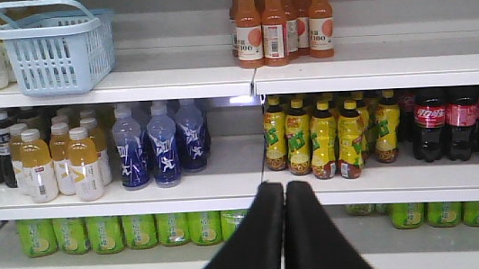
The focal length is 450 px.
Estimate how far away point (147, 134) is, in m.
1.171
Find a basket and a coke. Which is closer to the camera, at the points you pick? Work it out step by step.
Basket: pixel (60, 51), depth ≈ 94.1 cm
Coke: pixel (430, 103), depth ≈ 115.7 cm
Depths: 94.1 < 115.7
Closer: basket
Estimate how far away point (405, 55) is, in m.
1.141
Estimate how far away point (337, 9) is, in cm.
129.0
